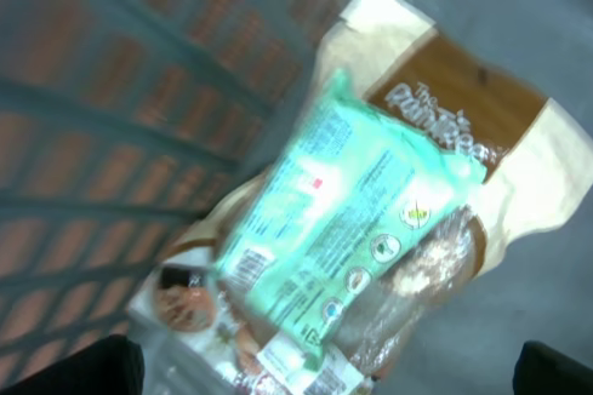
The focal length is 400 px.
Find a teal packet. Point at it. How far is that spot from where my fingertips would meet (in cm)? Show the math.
Where the fingertips would meet: pixel (319, 358), depth ~ 9.5 cm
Teal packet: pixel (364, 182), depth ~ 16.5 cm
Forward = object depth - fingertip depth = 16.5 - 9.5 = 7.0 cm
Right of the fingertips ~ 1.8 cm
Down from the fingertips ~ -4.9 cm
Distance = sqrt(forward**2 + right**2 + down**2) = sqrt(7.0**2 + 1.8**2 + (-4.9)**2) = 8.7 cm
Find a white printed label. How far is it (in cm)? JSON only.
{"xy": [320, 388], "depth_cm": 20.3}
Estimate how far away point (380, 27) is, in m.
0.201
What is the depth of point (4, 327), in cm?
15.8
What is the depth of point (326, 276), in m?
0.175
